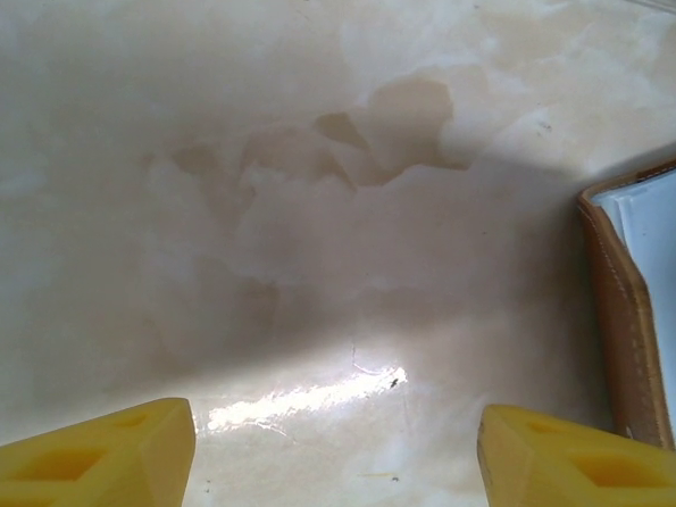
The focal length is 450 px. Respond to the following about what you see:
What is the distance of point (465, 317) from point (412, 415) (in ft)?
0.11

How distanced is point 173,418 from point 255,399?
0.04 m

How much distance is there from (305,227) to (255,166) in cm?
2.0

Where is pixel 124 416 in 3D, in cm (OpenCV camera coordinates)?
(-3.9, 3.0, 8.0)

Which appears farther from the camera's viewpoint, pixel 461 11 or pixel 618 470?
pixel 461 11

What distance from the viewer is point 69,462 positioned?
70mm

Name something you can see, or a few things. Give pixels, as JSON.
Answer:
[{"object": "card holder", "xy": [625, 313]}]

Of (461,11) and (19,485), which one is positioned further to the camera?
(461,11)

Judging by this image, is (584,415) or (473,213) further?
(584,415)

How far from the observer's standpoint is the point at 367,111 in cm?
11.8

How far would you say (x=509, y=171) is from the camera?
135mm

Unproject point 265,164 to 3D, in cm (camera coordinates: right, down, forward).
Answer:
(-1.8, -2.2, 11.2)

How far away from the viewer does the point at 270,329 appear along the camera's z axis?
4.67 inches

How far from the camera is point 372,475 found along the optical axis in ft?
0.44

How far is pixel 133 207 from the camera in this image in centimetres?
10.4

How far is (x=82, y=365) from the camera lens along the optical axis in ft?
0.34

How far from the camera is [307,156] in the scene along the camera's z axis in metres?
0.12

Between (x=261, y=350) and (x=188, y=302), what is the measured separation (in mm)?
23
